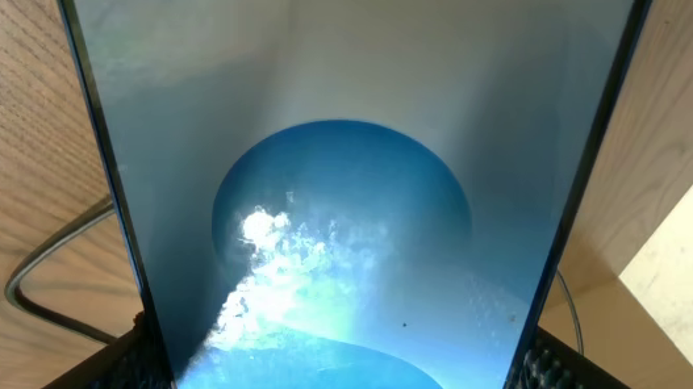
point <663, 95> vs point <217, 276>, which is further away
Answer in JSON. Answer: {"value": "point <663, 95>"}
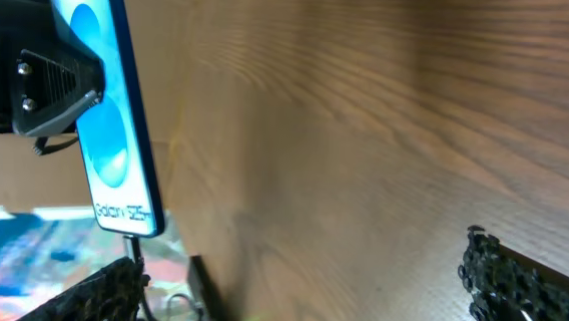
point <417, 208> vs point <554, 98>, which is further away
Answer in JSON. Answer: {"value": "point <417, 208>"}
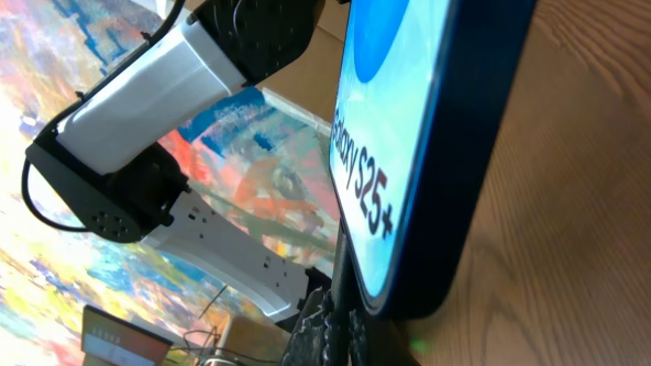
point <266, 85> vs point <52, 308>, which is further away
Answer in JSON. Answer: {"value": "point <52, 308>"}
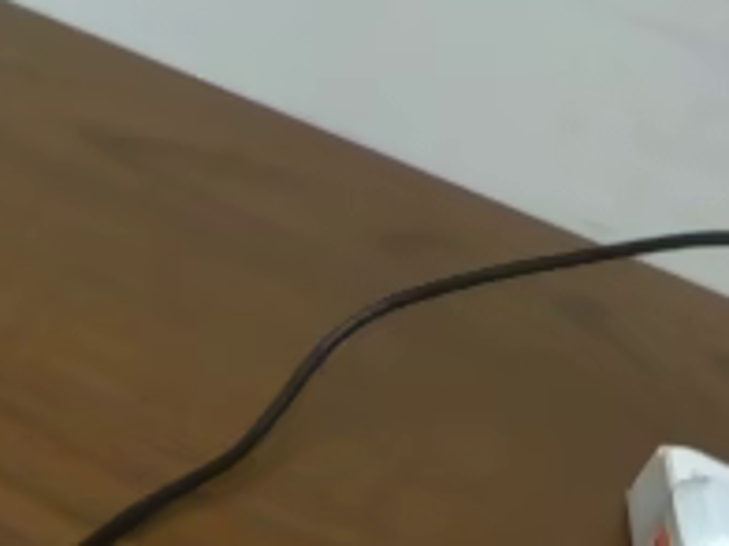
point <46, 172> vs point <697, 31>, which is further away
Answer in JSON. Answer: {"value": "point <697, 31>"}
